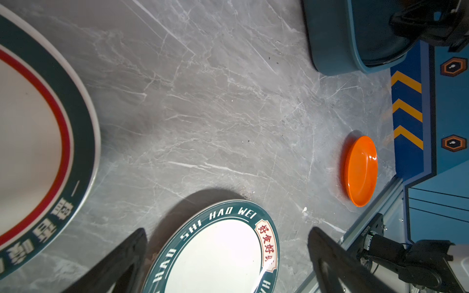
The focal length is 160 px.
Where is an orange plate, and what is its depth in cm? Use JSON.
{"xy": [360, 172], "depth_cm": 39.4}
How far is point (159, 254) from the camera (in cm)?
15.8
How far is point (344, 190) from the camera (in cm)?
37.0
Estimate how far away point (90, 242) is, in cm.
14.3
